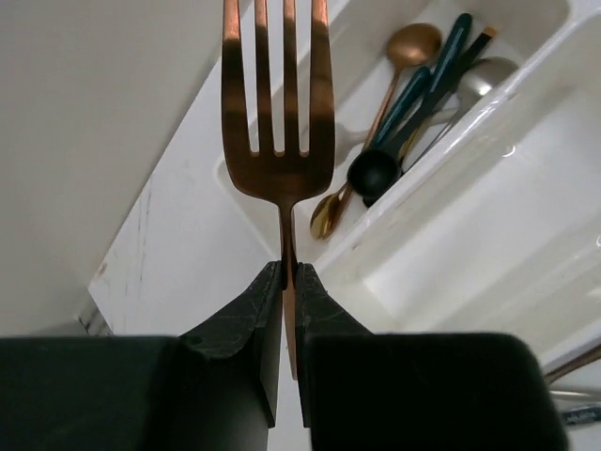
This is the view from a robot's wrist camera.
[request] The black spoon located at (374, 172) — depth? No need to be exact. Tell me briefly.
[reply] The black spoon located at (374, 172) has a depth from the camera of 34 centimetres.
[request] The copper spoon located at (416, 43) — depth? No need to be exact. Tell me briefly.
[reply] The copper spoon located at (416, 43) has a depth from the camera of 33 centimetres.
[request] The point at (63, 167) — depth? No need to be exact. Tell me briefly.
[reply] The point at (63, 167) has a depth from the camera of 43 centimetres.
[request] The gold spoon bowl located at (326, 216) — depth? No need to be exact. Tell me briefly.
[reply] The gold spoon bowl located at (326, 216) has a depth from the camera of 36 centimetres.
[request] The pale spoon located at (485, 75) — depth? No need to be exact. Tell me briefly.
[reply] The pale spoon located at (485, 75) has a depth from the camera of 30 centimetres.
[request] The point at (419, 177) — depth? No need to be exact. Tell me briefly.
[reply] The point at (419, 177) has a depth from the camera of 25 centimetres.
